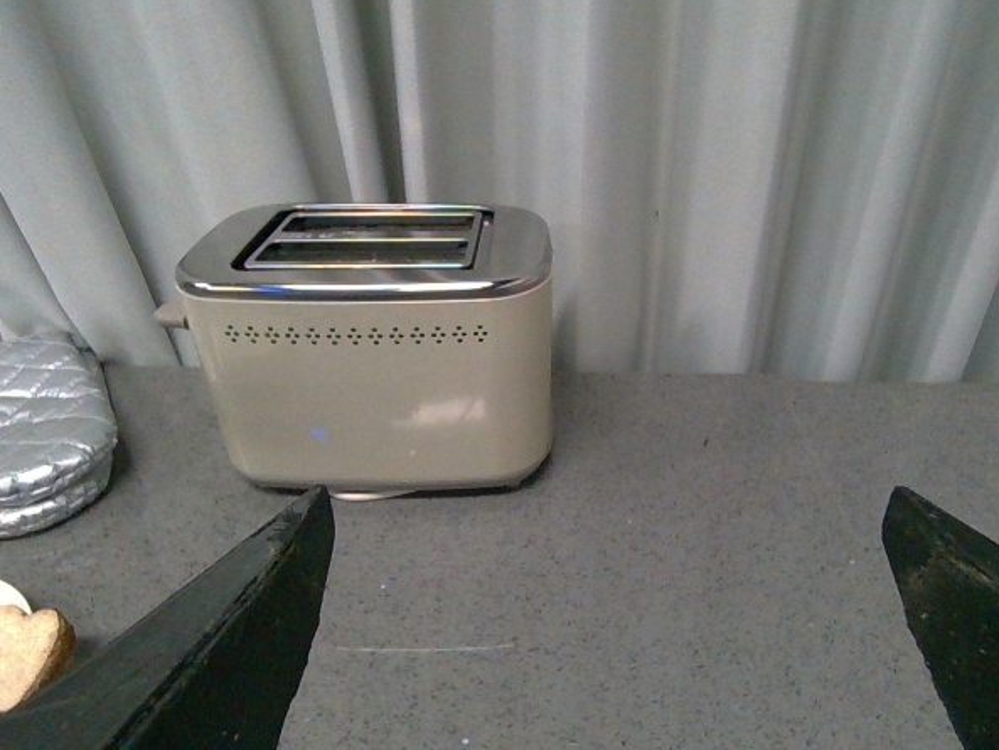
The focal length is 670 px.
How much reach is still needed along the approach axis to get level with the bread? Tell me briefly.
Something like 157 millimeters.
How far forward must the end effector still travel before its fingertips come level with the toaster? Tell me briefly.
296 millimeters along the approach axis.
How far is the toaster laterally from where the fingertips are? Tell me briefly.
For the toaster: 114 millimeters to the left.
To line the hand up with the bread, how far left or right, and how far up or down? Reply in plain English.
282 millimeters to the left and 246 millimeters down, then it's aligned.
